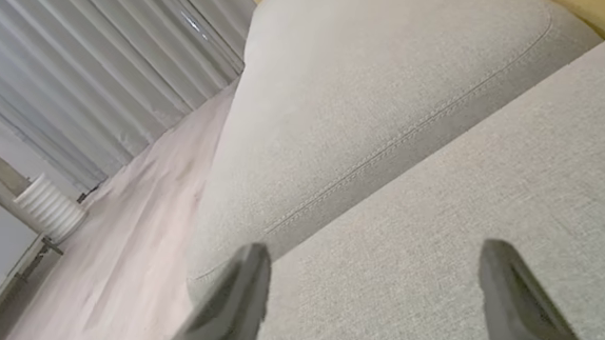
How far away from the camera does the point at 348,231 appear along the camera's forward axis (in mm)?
379

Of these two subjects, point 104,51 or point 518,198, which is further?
point 104,51

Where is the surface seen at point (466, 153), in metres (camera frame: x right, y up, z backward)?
(0.116, 0.012, -0.358)

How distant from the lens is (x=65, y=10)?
11.868 ft

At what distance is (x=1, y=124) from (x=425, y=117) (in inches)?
154.14

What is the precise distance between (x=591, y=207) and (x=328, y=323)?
153mm

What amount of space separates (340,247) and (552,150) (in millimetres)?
155

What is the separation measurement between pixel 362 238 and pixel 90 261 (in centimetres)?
240.2

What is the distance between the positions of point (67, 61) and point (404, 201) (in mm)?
3836

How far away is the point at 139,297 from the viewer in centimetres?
171.1

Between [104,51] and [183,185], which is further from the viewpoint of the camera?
[104,51]

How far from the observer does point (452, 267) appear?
0.849 feet

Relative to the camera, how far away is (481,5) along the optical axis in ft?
2.029

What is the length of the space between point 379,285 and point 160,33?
11.938ft

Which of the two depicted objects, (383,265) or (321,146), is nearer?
(383,265)

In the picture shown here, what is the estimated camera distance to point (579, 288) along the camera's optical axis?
0.198 m

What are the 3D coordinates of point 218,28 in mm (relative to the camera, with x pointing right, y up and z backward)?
(-542, 927, -3629)

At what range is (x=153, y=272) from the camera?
182.2 cm

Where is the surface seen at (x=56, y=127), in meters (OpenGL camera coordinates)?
(-1.730, 0.287, -3.944)

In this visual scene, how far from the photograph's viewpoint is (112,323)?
1.702 m

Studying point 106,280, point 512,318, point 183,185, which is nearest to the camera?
point 512,318

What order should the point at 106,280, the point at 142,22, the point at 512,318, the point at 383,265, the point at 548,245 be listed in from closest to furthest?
the point at 512,318, the point at 548,245, the point at 383,265, the point at 106,280, the point at 142,22

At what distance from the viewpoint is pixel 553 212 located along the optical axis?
0.242 meters
